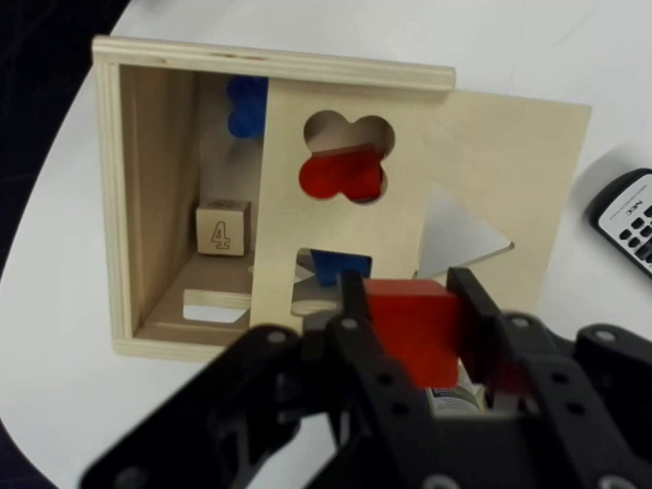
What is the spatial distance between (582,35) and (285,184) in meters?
0.227

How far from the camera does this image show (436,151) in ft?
0.706

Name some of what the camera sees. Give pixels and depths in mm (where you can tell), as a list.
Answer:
- red block [343,173]
- blue clover-shaped block [246,104]: 280 mm
- red-orange block [414,333]: 154 mm
- wooden cube [222,227]: 321 mm

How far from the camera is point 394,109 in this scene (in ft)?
0.681

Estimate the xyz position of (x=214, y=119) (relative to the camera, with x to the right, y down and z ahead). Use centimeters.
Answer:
(-7.4, -8.3, 32.7)

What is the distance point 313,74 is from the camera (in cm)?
19.1

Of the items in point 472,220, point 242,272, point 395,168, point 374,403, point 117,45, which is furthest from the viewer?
point 472,220

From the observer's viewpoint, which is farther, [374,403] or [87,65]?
[87,65]

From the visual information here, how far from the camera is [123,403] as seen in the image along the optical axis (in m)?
0.405

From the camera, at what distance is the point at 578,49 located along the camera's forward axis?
318 mm

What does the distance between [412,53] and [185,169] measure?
160 millimetres

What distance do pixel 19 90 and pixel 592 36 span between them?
3.617 feet

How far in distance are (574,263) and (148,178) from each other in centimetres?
30.2

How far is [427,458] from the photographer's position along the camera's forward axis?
0.245ft

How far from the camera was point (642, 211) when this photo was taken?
0.346m

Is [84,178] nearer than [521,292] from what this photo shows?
No

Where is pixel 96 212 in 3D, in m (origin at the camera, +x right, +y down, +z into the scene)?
(-0.164, -0.023, 0.352)

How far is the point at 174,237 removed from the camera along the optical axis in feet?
0.923
